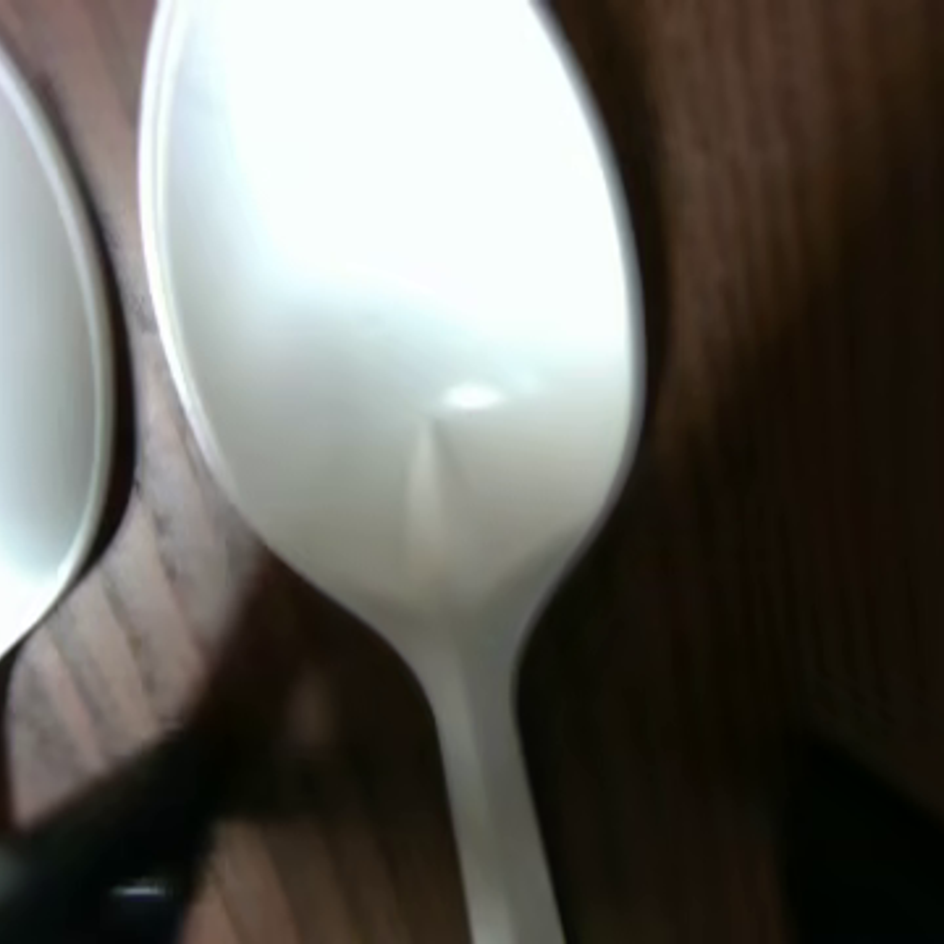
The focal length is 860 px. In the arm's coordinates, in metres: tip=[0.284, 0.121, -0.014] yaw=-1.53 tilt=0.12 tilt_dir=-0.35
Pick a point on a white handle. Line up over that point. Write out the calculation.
White handle: pixel (510, 903)
Going straight down, the gripper lands at: (475, 766)
Error right in the image ~ 0.005 m
Error up in the image ~ -0.020 m
Image right, in the arm's axes = (cos(yaw), sin(yaw)) = (cos(-1.53), sin(-1.53)) = (0.041, -0.999)
Image up, in the arm's axes = (-sin(yaw), cos(yaw)) = (0.999, 0.041)
Move = error right * image right + error up * image up = 0.005 * (0.041, -0.999) + (-0.020) * (0.999, 0.041) = (-0.020, -0.006) m
Goal = tip + move = (0.284, 0.121) + (-0.020, -0.006) = (0.264, 0.115) m
Distance to move = sqrt((-0.020)**2 + (-0.006)**2) = 0.021 m
Lined up to begin with (within 0.02 m)? 0.021 >= 0.02, so no
